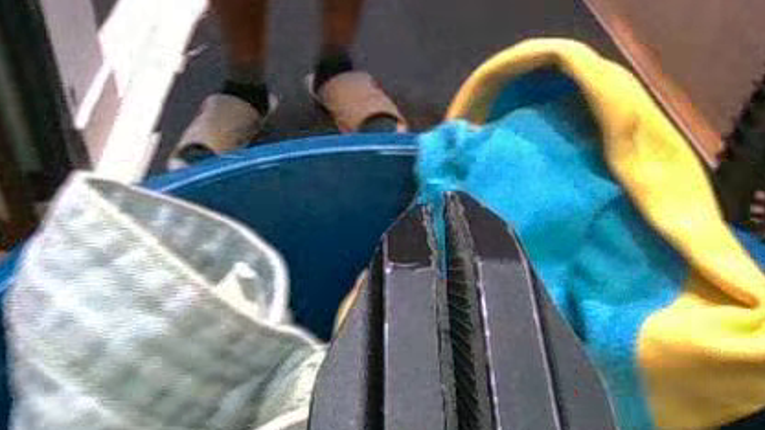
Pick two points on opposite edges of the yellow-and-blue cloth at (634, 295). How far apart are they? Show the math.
Real span ≈ 15.1 cm
Opposite edges: (485, 62), (718, 426)
Span in the image = √((718 − 485)² + (426 − 62)²) = 432 px
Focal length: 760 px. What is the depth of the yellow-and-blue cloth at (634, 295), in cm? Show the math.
Depth = focal length × real span / span in the image = 760 × 15.1 / 432 = 26.6 cm
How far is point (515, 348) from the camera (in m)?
0.077
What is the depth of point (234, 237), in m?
0.301
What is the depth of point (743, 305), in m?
0.251
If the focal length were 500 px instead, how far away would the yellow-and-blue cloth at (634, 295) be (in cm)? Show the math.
Depth = focal length × real span / span in the image = 500 × 15.1 / 432 = 17.5 cm
